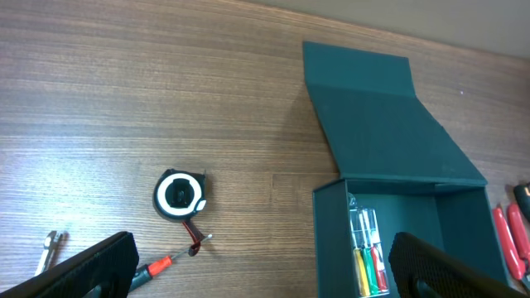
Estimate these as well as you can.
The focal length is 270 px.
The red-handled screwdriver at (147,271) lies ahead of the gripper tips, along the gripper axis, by 12.1 centimetres.
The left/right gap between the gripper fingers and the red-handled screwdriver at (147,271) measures 12.1 centimetres to the left.
